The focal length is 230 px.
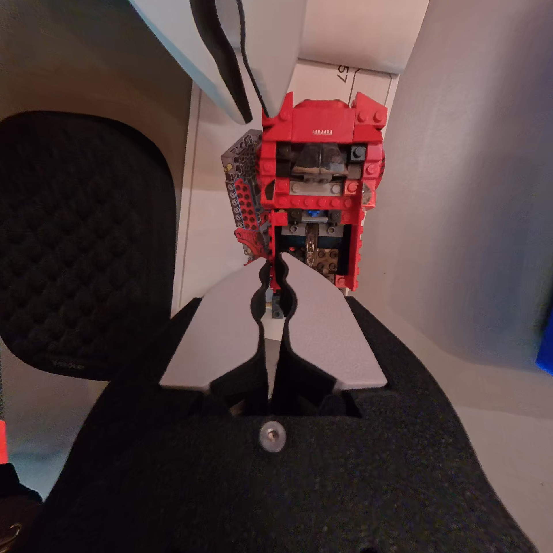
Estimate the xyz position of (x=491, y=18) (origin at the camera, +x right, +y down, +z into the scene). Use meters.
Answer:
(0.125, -0.150, 0.135)

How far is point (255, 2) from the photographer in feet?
0.23

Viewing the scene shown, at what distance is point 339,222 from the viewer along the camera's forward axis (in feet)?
0.46

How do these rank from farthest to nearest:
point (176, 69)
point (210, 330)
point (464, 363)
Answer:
point (464, 363)
point (176, 69)
point (210, 330)

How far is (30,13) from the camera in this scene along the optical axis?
0.486ft

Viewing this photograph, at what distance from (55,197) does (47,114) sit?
5.0 cm

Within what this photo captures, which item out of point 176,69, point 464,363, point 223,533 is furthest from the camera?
point 464,363

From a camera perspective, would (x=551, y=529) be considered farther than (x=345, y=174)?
Yes

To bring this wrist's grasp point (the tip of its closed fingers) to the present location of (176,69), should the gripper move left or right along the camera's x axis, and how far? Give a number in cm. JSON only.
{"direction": "left", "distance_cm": 6.3}

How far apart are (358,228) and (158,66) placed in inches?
6.47

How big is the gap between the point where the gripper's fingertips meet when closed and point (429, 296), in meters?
0.12

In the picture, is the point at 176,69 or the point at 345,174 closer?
the point at 345,174

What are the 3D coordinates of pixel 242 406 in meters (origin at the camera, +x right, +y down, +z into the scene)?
(-0.027, 0.104, 0.187)

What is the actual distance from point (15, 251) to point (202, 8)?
0.19m

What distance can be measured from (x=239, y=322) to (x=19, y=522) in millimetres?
201

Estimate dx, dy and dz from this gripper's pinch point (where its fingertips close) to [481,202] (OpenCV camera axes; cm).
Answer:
(13.6, -3.9, 0.9)

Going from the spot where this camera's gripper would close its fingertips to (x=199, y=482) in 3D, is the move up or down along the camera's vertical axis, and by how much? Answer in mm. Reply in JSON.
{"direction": "down", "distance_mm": 48}

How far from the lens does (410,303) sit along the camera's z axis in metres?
0.17

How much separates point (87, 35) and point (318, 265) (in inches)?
8.25

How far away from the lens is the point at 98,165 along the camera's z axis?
0.479ft

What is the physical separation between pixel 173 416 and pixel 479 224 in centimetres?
20.1

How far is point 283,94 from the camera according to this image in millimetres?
93

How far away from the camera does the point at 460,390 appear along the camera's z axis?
0.579ft

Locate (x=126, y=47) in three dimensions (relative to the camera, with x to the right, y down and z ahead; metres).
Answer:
(-0.096, -0.147, 0.149)

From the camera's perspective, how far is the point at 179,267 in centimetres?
17.2

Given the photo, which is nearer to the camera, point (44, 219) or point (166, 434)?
point (166, 434)

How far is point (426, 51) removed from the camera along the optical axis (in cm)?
14.0
